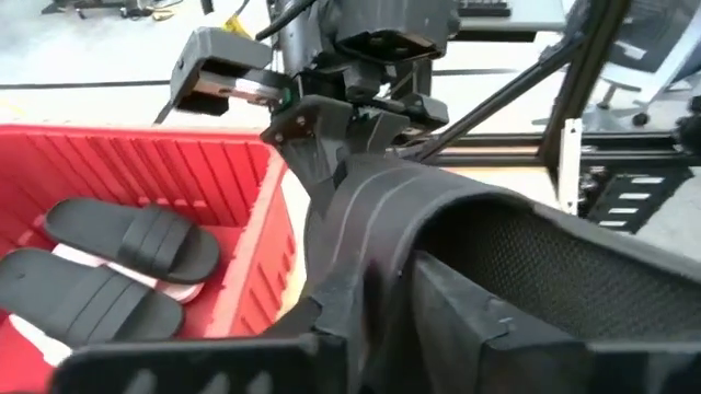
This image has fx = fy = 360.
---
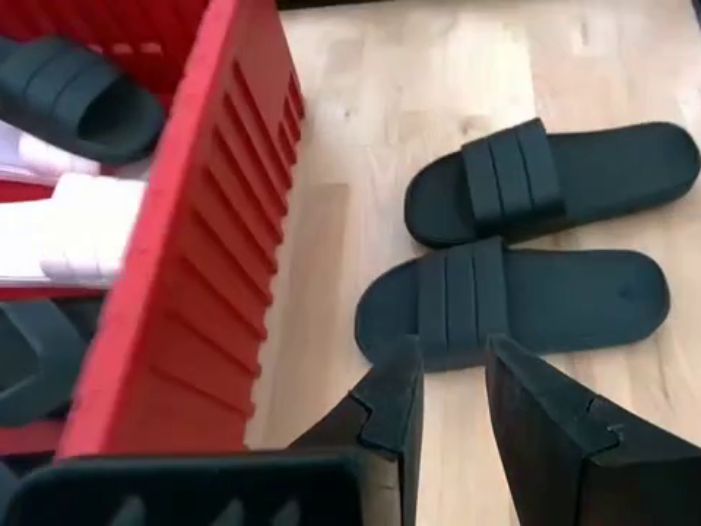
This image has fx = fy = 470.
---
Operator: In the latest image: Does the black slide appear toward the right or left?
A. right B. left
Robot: A. right
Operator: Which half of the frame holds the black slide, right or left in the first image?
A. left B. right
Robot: A. left
